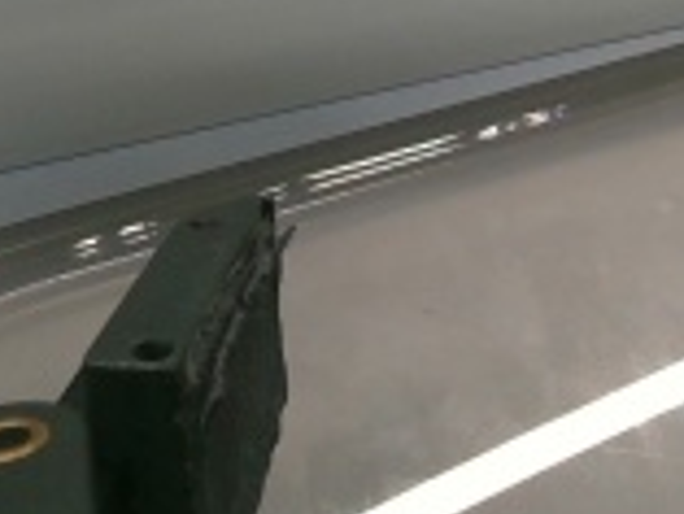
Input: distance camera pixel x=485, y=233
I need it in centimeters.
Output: 16.0
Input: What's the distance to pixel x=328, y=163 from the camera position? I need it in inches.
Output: 6.5
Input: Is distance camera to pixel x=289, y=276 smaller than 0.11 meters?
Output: no
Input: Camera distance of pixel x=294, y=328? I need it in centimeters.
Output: 14.6
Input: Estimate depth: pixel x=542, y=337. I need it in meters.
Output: 0.149
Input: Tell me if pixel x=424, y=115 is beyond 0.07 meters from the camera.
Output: yes
